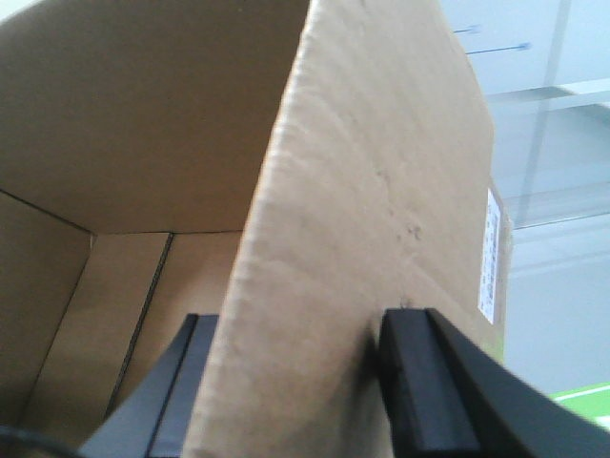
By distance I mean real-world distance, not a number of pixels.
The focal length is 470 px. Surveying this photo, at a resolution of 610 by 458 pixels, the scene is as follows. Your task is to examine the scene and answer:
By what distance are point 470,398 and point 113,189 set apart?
35.4cm

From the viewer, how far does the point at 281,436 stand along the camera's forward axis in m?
0.08

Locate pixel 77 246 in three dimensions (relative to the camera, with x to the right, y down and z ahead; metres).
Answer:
(-0.216, 0.031, 0.455)

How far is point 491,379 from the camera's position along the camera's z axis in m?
0.08

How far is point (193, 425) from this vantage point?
70 mm

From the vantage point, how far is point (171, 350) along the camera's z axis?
0.291 feet

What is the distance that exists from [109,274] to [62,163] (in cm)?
13.0

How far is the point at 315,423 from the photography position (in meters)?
0.09

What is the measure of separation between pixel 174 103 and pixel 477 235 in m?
0.18

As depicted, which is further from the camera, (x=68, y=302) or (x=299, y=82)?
(x=68, y=302)

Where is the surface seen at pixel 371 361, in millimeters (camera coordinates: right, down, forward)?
(16, 34, 110)

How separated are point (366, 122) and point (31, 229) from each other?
0.39m

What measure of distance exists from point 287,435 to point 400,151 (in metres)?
0.08

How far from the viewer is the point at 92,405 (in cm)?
38.2

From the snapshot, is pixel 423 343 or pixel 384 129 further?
pixel 384 129

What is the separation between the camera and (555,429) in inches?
2.56

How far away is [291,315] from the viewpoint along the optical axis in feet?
0.28

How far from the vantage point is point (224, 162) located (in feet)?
1.08

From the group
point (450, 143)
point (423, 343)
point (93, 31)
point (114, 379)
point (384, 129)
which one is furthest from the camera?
point (114, 379)

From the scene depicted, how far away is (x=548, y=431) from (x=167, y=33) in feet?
0.70

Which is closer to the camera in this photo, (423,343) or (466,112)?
(423,343)

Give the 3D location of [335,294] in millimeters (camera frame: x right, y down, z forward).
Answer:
(7, 17, 99)

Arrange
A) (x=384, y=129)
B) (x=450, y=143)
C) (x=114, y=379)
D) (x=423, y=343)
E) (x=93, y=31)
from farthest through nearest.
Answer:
(x=114, y=379) > (x=93, y=31) > (x=450, y=143) > (x=384, y=129) > (x=423, y=343)
